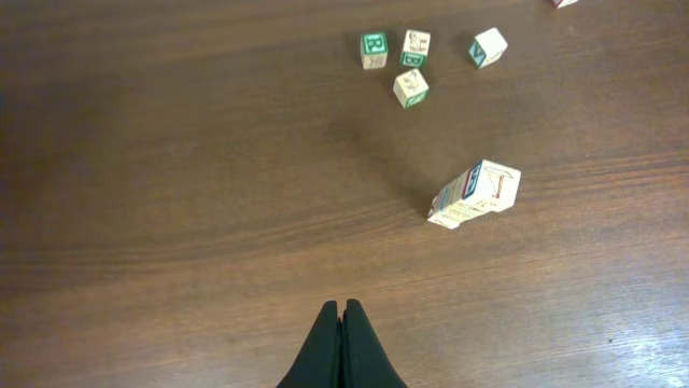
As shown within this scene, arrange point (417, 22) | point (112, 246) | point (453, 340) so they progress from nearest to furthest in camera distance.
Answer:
point (453, 340), point (112, 246), point (417, 22)

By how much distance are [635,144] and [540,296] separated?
22.8cm

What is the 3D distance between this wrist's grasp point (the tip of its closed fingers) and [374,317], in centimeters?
31.4

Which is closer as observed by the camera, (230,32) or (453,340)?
(453,340)

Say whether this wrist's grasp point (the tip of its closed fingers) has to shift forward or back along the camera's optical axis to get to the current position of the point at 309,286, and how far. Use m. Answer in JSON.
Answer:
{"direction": "forward", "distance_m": 0.304}

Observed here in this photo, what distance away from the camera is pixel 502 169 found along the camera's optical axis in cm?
26.8

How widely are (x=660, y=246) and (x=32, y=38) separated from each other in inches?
33.28

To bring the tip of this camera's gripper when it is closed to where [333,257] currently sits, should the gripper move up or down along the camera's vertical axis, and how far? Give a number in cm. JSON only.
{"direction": "down", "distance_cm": 3.8}

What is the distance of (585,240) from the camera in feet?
1.33

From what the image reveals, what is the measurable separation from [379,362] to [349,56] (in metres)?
0.45

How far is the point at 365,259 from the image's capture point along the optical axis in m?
0.41

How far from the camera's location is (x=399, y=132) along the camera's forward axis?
0.44 meters

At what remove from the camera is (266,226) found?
415 mm

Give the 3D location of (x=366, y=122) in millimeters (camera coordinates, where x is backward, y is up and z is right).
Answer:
(-441, 91, 27)

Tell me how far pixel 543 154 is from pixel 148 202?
488mm

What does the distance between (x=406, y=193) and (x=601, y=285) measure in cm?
24.3

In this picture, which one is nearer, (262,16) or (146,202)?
(146,202)

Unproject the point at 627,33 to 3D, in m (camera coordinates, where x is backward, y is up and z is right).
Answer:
(-0.463, 0.215, 0.377)

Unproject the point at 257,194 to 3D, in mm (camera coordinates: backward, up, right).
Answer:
(-423, 0, -106)

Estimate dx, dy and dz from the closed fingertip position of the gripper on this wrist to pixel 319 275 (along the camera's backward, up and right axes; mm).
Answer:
(-306, -58, -29)

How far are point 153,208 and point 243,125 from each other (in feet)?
0.49

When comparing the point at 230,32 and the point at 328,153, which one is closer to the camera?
the point at 328,153

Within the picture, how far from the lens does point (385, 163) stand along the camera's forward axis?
42.9 cm

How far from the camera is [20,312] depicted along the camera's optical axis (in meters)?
0.40

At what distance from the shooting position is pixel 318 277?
0.40 metres

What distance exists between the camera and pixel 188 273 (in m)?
0.40

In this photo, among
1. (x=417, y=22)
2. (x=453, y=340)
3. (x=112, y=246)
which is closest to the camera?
(x=453, y=340)
